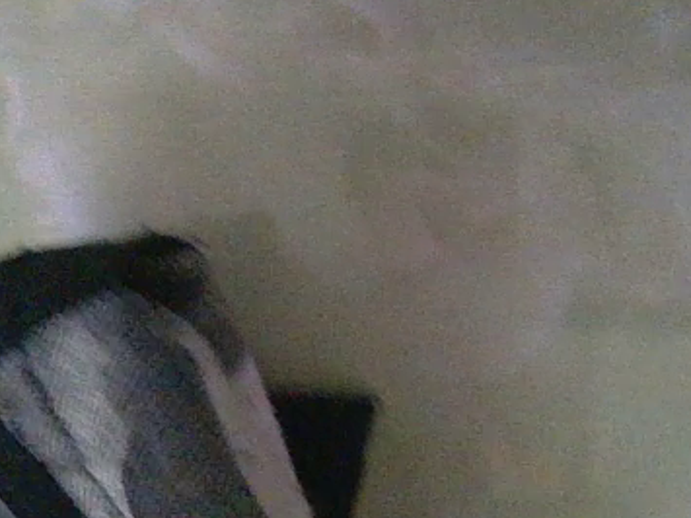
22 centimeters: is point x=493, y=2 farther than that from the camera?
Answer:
no
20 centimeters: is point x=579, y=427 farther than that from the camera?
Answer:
no
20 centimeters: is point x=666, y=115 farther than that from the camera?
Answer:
no
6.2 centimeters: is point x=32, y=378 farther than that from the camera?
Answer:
yes
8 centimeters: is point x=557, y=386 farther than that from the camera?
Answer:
yes
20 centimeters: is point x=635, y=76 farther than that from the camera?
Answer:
no
